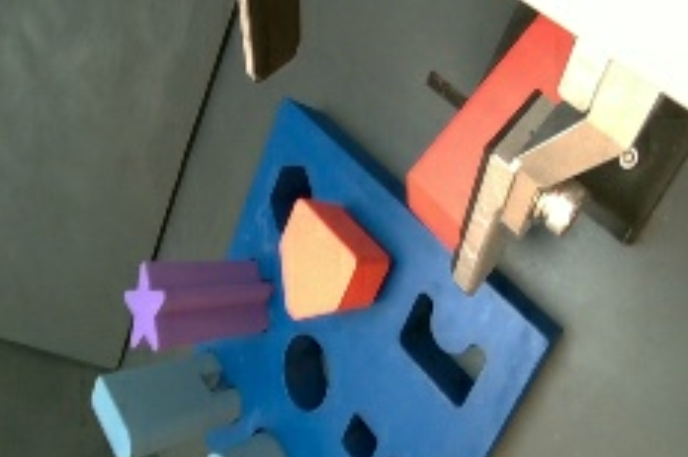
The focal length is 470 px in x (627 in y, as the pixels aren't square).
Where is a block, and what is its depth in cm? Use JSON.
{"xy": [330, 265], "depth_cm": 27.3}
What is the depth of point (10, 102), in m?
0.454
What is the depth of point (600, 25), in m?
0.069
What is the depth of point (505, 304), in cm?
26.5
